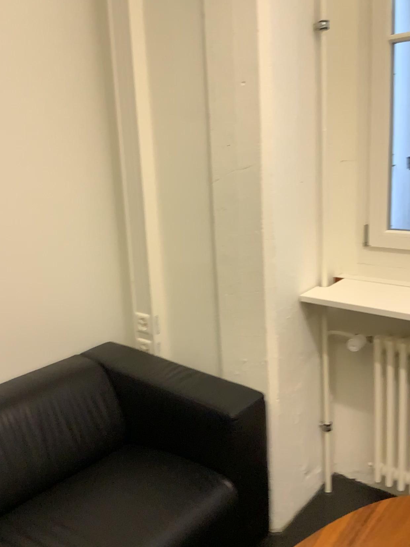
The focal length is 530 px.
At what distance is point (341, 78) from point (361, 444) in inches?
59.9

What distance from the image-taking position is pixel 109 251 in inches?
90.5

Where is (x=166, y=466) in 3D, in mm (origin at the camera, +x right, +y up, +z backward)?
(-139, -685, -1906)

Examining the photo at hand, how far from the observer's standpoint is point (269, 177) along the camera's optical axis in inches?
70.2

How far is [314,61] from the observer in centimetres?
188

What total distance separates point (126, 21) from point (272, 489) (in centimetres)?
184

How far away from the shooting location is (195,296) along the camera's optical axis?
2156 mm

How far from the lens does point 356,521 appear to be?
5.05 ft

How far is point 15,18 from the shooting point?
6.05 feet

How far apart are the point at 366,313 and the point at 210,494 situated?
815 millimetres

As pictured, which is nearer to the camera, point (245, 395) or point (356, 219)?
point (245, 395)

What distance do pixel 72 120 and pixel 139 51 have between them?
381 mm

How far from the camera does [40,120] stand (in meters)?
1.97

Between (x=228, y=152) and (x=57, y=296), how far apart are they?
90cm

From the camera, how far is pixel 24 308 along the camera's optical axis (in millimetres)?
2030

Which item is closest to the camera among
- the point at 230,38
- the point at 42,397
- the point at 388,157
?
the point at 230,38

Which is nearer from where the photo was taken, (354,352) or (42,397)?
(42,397)

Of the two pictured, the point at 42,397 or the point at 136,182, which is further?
the point at 136,182

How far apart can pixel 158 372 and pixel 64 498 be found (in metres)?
0.52

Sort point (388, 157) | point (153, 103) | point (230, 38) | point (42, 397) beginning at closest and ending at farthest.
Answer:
point (230, 38) → point (42, 397) → point (153, 103) → point (388, 157)

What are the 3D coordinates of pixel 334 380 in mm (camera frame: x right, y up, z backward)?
(535, -441, -2221)

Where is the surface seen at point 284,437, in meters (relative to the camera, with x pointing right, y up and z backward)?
(0.30, -0.61, -2.01)

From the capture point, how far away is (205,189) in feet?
6.57
